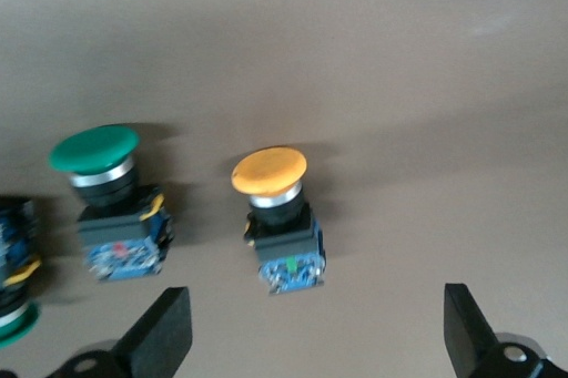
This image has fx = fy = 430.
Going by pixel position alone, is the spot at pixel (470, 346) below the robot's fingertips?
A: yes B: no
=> A
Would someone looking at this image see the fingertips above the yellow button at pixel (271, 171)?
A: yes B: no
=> B
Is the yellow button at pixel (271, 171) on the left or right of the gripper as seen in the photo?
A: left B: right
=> A
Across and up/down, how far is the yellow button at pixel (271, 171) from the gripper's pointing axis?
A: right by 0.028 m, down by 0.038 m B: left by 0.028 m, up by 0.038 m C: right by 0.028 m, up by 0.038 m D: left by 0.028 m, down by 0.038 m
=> B
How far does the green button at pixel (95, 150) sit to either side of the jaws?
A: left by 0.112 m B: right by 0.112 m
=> A
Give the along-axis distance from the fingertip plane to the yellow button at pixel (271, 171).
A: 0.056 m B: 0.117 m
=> A
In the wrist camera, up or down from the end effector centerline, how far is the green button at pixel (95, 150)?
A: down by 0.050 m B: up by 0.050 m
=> B
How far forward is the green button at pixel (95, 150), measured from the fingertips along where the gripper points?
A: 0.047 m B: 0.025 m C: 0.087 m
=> A
